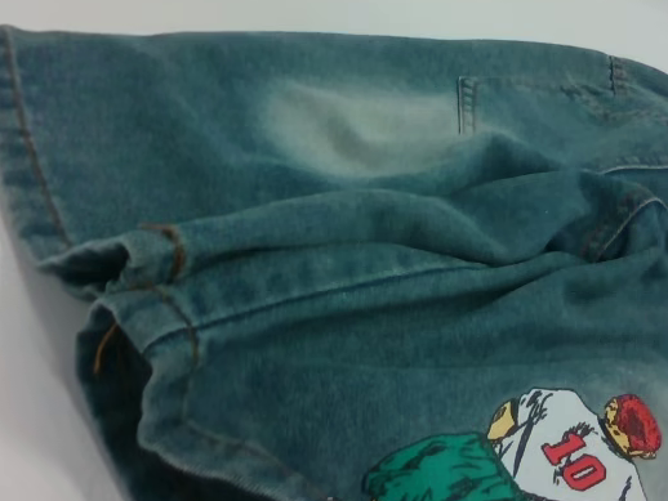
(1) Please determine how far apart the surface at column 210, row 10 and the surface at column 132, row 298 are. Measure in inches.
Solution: 9.2 in
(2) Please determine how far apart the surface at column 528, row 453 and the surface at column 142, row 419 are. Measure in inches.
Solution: 5.3 in
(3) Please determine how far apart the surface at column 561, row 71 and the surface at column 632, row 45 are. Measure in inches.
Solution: 6.7 in
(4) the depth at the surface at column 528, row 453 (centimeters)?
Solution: 27.0 cm
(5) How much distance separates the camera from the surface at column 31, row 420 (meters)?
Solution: 0.210 m
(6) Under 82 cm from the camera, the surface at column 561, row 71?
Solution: Yes
